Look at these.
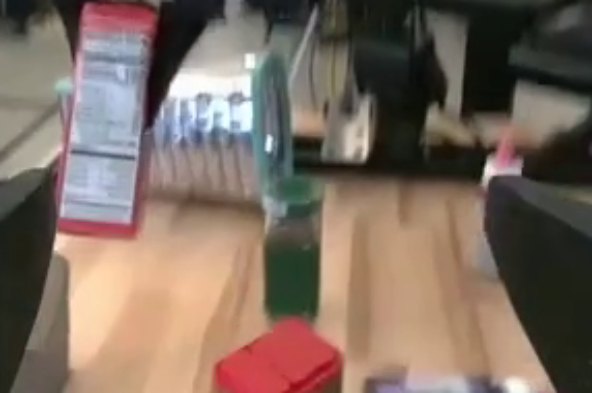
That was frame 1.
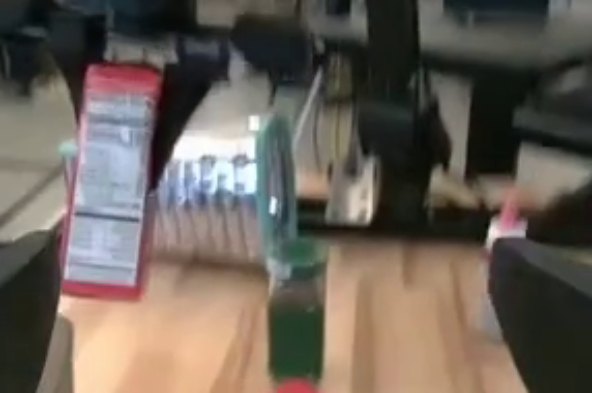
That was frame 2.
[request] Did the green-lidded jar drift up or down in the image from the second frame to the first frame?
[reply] up
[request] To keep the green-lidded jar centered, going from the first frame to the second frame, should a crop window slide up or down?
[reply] down
